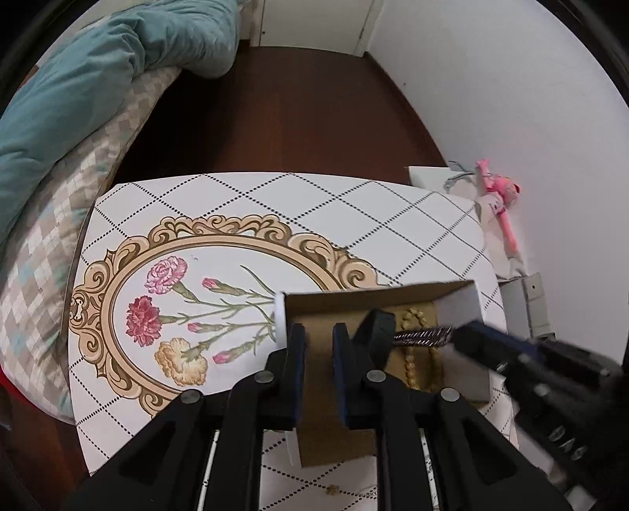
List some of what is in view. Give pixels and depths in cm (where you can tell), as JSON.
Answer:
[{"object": "wooden bead bracelet", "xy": [410, 365]}, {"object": "open cardboard box", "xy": [377, 292], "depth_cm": 17.2}, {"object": "silver twisted chain", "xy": [425, 337]}]

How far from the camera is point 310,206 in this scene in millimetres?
259

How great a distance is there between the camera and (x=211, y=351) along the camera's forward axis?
190 mm

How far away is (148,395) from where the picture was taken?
0.525 feet

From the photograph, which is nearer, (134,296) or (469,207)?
(134,296)

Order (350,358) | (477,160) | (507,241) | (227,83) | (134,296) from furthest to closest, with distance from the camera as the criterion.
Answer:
(227,83), (477,160), (507,241), (134,296), (350,358)

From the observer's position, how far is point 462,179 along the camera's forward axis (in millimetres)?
684

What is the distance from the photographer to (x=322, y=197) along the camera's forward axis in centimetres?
26.6

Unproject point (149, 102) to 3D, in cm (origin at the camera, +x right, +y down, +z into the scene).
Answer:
(-35.7, -35.3, 32.8)

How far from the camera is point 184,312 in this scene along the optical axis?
0.642 ft

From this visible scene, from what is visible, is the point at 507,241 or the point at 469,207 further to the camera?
the point at 507,241

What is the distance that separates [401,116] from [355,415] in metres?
1.490

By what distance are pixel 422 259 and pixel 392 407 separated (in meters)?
0.229

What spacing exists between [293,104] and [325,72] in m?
0.543

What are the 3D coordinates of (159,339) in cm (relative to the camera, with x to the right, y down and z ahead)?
(-14.5, 6.7, 18.1)

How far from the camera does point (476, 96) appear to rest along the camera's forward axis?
0.624 meters

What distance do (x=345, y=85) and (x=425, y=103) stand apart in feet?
1.647

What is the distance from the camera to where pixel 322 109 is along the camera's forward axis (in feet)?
3.298
